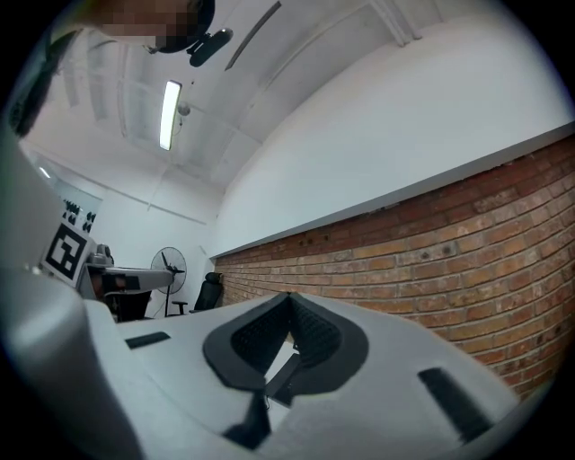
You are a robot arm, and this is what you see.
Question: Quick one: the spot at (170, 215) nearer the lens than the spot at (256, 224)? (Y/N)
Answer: N

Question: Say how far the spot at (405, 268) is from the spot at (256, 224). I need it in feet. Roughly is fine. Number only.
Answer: 3

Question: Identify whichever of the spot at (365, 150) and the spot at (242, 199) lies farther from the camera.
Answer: spot at (242, 199)

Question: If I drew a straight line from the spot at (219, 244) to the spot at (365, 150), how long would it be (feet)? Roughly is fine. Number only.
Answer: 7

